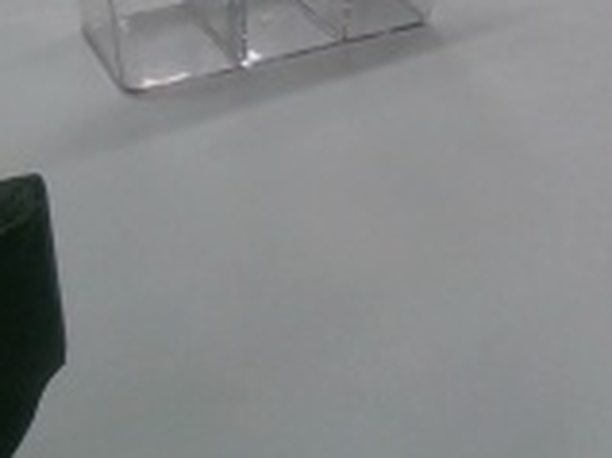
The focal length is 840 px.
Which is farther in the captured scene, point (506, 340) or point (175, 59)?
point (175, 59)

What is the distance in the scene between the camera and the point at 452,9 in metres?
0.340

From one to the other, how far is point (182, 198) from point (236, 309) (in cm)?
4.7

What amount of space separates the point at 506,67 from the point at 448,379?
149 millimetres

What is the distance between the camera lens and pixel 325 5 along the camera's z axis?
0.973ft

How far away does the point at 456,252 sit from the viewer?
23.2 cm

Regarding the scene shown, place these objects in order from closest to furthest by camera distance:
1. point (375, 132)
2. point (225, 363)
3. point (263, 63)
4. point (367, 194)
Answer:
1. point (225, 363)
2. point (367, 194)
3. point (375, 132)
4. point (263, 63)

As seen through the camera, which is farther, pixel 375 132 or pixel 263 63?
pixel 263 63

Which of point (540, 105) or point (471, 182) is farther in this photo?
point (540, 105)

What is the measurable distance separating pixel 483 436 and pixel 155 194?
0.117m

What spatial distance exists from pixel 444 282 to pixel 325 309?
0.109 ft

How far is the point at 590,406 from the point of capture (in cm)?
19.4

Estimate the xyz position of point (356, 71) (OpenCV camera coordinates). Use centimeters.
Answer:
(1.9, -5.8, 30.2)

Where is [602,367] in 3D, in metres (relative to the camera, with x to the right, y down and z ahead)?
(0.073, 0.034, 0.202)

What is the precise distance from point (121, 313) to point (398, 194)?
88 millimetres

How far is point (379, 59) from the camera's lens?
308 mm

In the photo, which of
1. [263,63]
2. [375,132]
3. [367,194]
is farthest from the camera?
[263,63]

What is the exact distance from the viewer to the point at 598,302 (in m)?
0.219

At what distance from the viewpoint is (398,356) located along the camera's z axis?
0.205m

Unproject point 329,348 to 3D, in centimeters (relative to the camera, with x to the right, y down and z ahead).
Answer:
(0.6, 2.9, 20.7)

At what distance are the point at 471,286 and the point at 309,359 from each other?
0.049 metres

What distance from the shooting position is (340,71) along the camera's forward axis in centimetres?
30.2

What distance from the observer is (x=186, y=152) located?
26.4 cm
